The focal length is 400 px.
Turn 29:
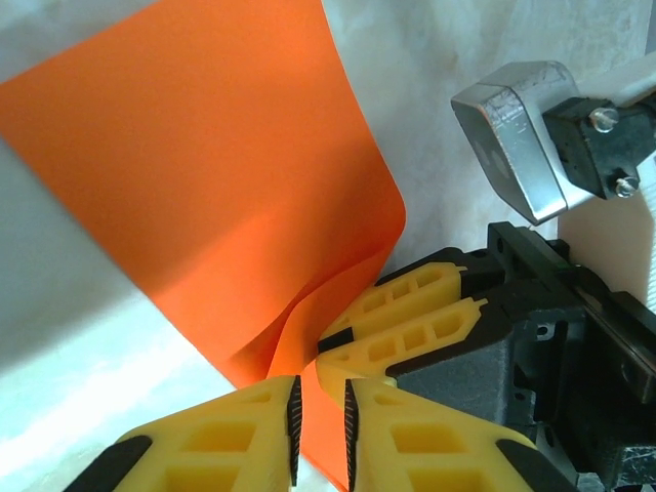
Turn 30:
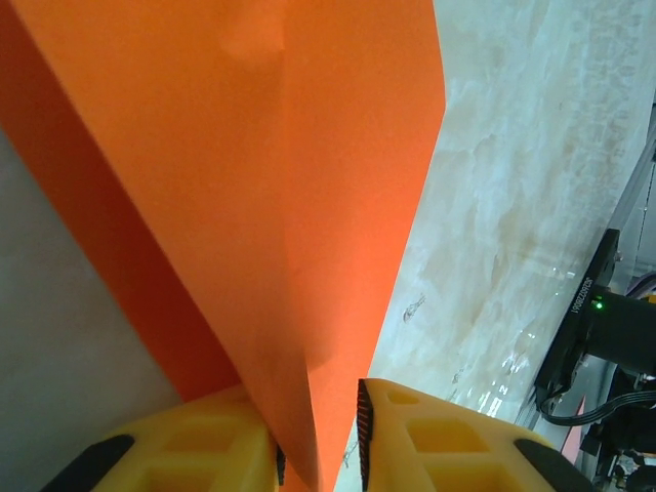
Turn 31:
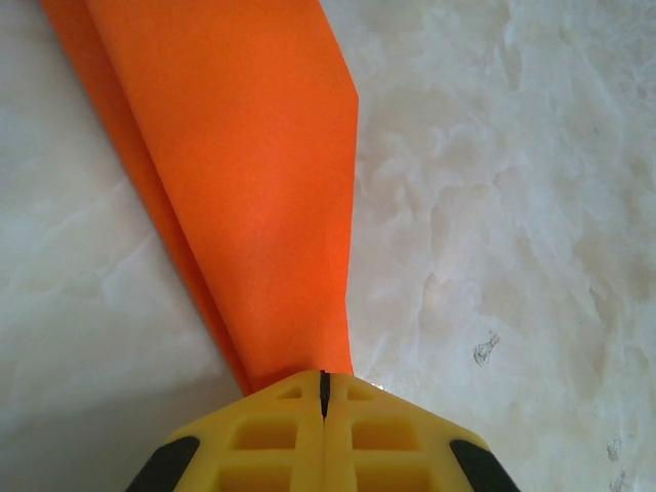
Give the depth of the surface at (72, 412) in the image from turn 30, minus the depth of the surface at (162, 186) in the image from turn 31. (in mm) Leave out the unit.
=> -23
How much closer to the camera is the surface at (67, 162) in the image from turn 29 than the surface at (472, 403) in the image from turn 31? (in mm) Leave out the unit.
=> 29
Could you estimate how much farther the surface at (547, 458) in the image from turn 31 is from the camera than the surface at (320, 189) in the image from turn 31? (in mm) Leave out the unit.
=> 23
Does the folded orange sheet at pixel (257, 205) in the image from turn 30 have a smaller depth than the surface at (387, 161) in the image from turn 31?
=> Yes.
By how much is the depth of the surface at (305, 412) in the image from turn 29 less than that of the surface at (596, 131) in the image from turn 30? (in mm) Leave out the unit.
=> 118
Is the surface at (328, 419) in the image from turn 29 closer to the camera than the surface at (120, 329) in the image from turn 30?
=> No.
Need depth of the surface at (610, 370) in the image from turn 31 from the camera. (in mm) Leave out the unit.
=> 160
